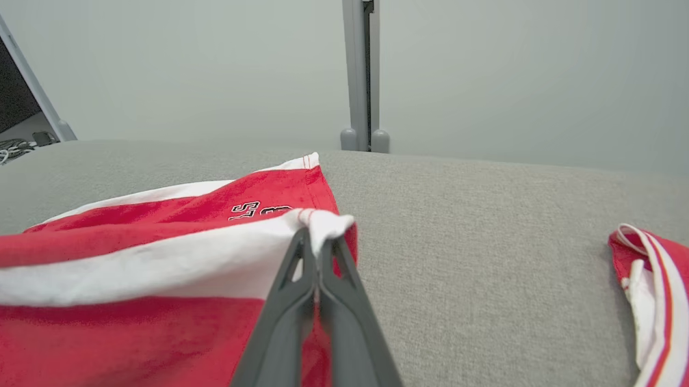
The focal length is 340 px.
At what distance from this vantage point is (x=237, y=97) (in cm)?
79.9

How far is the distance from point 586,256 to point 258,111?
71.3cm

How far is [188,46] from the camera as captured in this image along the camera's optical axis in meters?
0.750

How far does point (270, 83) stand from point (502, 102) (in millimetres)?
482

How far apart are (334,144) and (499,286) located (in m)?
0.604

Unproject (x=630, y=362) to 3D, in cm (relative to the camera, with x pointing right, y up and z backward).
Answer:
(16.7, -9.9, -20.2)

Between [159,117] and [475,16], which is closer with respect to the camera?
[475,16]

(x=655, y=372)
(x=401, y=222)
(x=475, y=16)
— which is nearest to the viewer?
(x=655, y=372)

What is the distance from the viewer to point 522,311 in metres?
0.233

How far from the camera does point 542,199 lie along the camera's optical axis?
33.8 cm

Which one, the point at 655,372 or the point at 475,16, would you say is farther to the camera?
the point at 475,16

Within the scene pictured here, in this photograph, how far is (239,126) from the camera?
84.9cm

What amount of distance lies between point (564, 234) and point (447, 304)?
0.430 ft

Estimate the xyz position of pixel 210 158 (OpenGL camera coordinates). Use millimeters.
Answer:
(-195, 51, -473)

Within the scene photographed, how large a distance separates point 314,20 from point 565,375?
0.674 meters

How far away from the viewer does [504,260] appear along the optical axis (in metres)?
0.271

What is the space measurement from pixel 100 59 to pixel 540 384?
1.087m

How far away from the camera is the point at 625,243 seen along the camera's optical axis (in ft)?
0.850

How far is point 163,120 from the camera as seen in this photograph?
0.897m

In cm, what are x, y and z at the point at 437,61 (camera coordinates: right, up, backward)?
(17.3, 24.9, -65.9)

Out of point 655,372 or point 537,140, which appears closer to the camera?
point 655,372

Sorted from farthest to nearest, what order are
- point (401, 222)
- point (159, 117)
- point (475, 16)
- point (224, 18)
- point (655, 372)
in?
1. point (159, 117)
2. point (224, 18)
3. point (475, 16)
4. point (401, 222)
5. point (655, 372)

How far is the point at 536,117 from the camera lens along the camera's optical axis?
2.215ft
